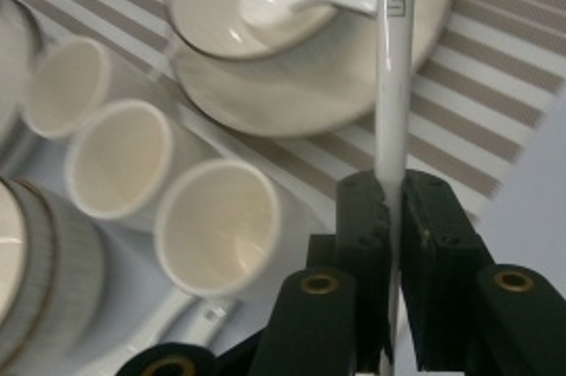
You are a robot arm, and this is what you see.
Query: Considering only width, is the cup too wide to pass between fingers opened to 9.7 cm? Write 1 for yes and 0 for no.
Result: 0
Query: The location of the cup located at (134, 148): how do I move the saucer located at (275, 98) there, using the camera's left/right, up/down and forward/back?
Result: left by 7.7 cm, down by 3.3 cm, back by 2.6 cm
